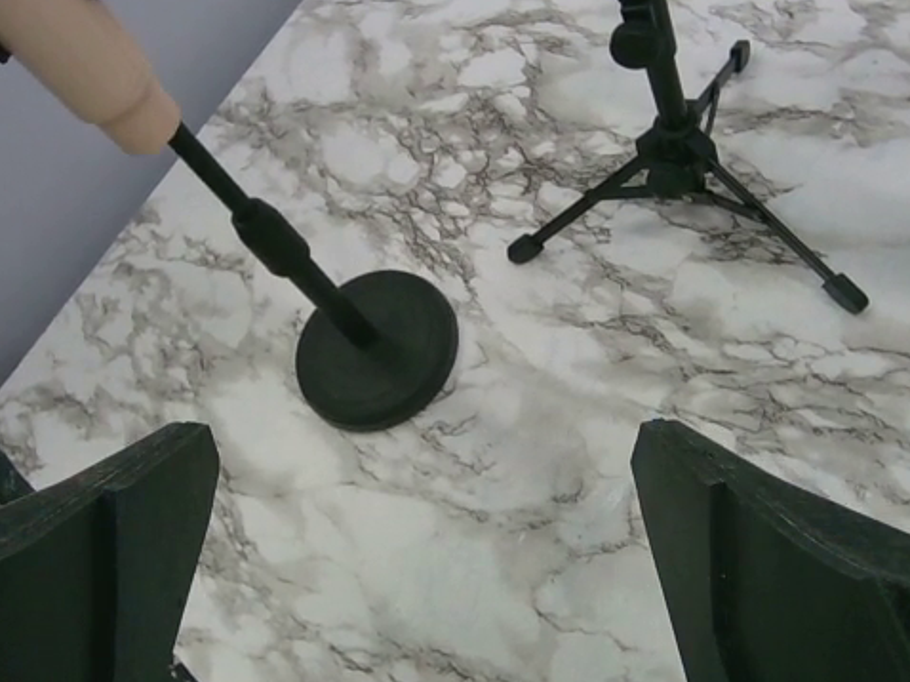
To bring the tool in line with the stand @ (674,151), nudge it right.
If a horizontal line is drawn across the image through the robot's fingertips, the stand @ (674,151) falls above it.
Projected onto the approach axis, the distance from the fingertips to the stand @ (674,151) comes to 24.2 centimetres.
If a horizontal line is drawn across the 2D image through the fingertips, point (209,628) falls below it.
